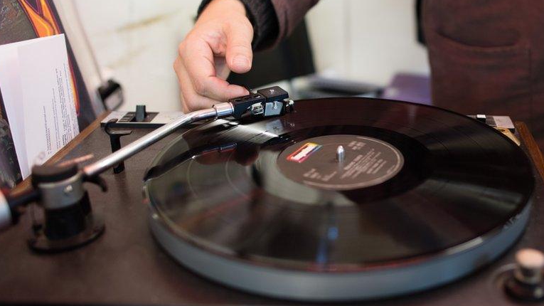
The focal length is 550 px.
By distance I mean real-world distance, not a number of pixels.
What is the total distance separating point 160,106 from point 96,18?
1.20 ft

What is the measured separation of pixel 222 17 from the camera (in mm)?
1010

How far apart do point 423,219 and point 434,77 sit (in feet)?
2.87

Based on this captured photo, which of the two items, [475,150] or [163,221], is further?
[475,150]

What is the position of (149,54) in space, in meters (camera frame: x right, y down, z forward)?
(-0.36, -0.29, 1.65)

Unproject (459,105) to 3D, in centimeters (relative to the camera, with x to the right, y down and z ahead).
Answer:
(45, -11, 131)

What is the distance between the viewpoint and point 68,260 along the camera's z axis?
583mm

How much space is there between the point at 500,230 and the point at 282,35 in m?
0.74

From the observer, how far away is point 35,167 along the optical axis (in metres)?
0.58

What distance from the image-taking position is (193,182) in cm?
66

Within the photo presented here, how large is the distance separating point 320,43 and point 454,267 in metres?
1.84

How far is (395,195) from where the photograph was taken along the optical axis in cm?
60

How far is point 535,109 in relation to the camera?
1243 mm

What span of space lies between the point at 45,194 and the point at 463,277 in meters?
0.42

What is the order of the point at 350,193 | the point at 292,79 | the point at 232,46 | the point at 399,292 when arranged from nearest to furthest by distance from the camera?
the point at 399,292 → the point at 350,193 → the point at 232,46 → the point at 292,79

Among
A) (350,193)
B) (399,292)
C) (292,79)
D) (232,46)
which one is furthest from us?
(292,79)

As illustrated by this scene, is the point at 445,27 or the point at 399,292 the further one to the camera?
the point at 445,27

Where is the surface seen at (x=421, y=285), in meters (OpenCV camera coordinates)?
(0.14, 0.12, 0.49)

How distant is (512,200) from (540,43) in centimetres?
73

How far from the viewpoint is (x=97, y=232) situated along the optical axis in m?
0.62

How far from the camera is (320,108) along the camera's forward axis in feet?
2.92

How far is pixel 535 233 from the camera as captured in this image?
22.7 inches
